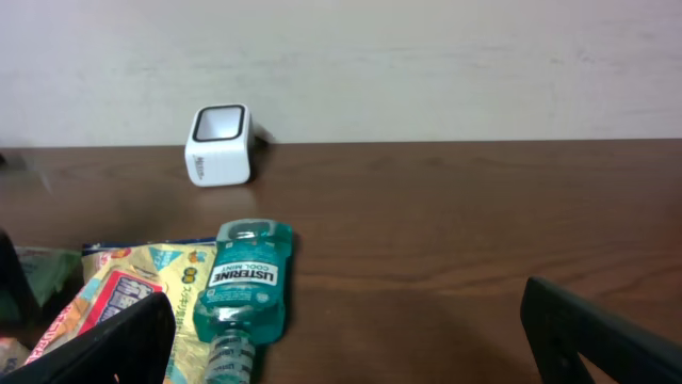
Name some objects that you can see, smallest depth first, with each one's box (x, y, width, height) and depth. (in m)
1. teal mouthwash bottle: [193, 219, 100, 165], 0.265 m
2. colorful snack bag: [27, 244, 188, 140], 0.279 m
3. white plastic cube: [184, 105, 69, 82], 0.479 m

